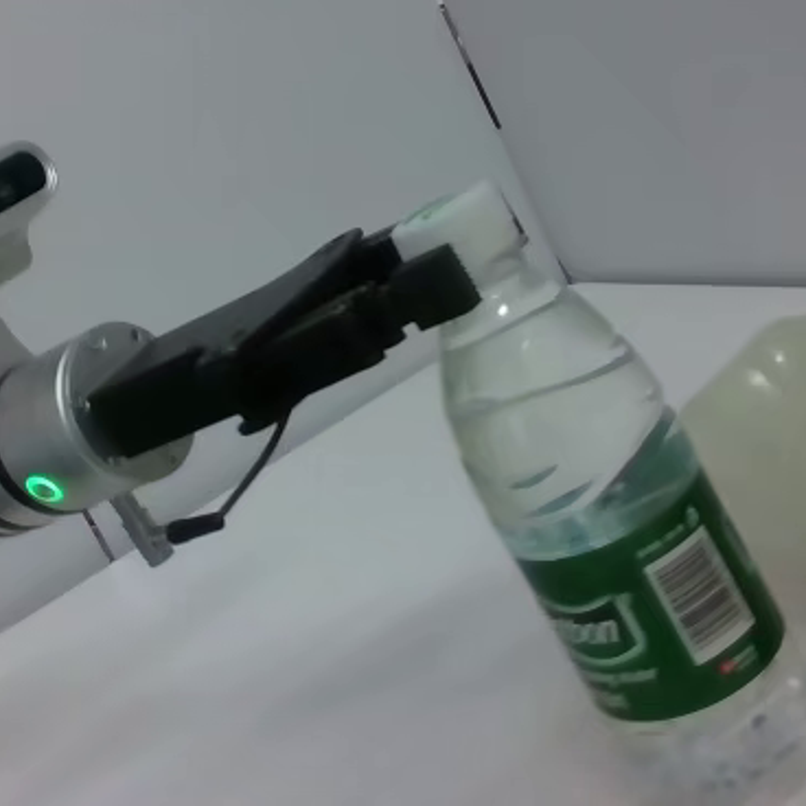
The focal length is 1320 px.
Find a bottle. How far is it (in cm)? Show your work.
Location: (581, 465)
Endpoints: (511, 553), (695, 456)
Span in pixels = sqrt((695 - 511)**2 + (553 - 456)**2) = 208 px
Physical span ~ 6.0 cm
Depth = focal length * physical span / span in pixels = 1320 * 6.0 / 208 = 38.1 cm
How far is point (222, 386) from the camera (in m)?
0.409
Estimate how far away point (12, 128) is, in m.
0.888
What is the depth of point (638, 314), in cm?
88.0
